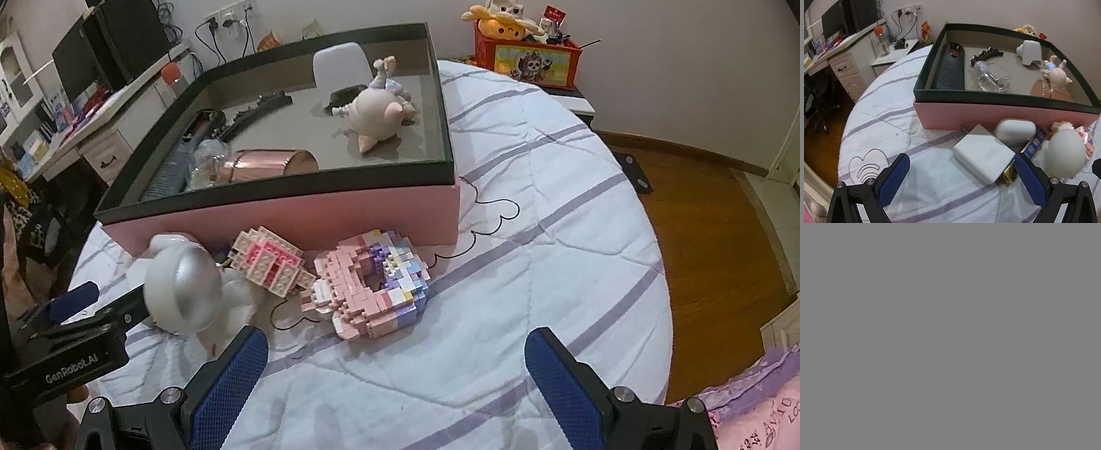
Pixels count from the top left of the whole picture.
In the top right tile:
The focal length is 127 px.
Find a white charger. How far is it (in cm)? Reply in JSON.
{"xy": [982, 155], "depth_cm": 11.0}
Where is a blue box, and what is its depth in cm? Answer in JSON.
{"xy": [1035, 144], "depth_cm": 12.0}
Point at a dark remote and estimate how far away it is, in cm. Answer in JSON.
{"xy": [950, 68], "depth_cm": 18.0}
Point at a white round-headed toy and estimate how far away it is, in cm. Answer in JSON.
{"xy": [1066, 150], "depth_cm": 7.4}
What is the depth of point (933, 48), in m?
0.152
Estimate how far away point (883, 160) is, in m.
0.115
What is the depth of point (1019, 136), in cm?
11.0
